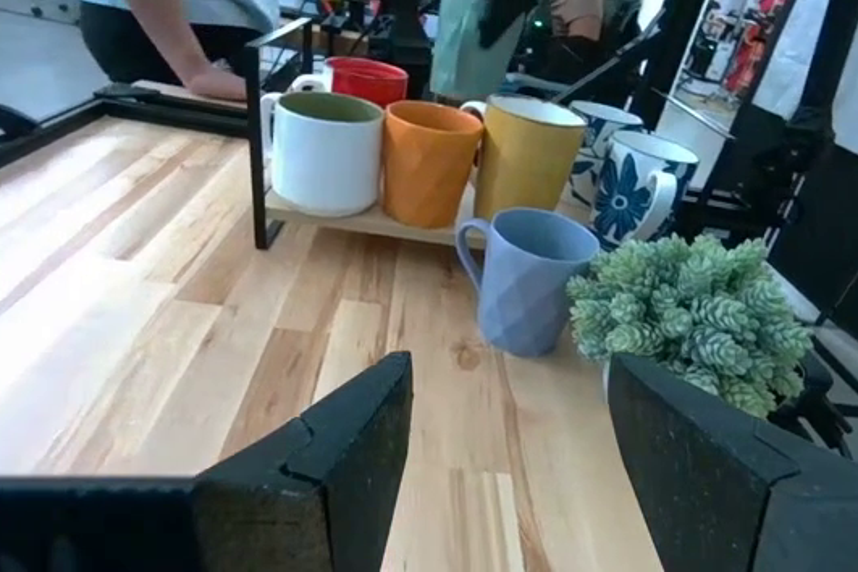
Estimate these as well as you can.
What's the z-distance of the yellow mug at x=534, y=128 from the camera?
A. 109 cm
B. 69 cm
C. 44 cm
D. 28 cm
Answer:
C
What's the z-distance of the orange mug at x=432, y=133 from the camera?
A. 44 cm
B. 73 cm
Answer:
A
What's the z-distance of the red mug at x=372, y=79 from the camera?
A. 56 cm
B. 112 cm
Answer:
A
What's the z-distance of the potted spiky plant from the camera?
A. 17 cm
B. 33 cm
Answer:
B
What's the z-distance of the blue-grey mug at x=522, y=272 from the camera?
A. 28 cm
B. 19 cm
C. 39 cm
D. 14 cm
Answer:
C
